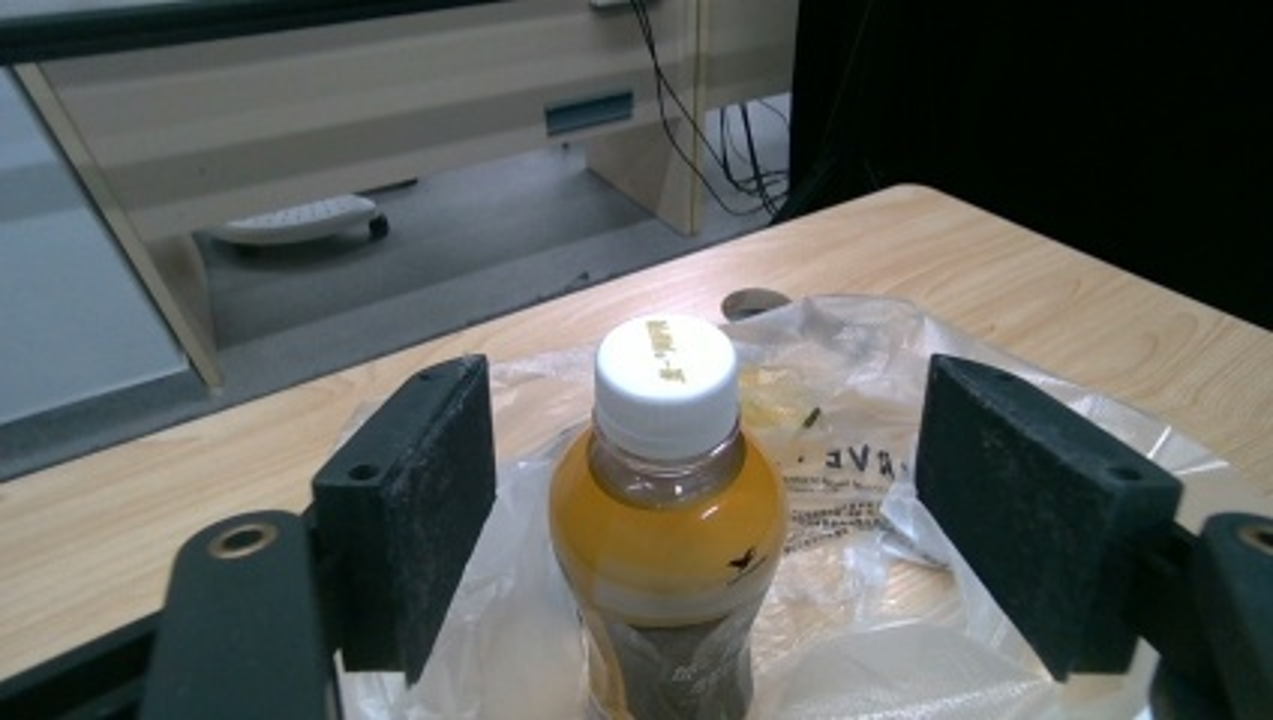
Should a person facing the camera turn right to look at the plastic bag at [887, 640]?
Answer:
no
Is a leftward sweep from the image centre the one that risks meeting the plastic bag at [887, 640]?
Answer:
no
